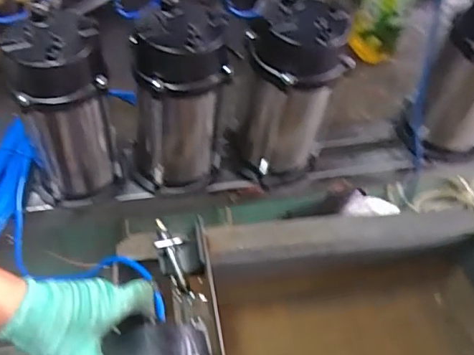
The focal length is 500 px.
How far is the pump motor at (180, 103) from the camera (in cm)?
69.1
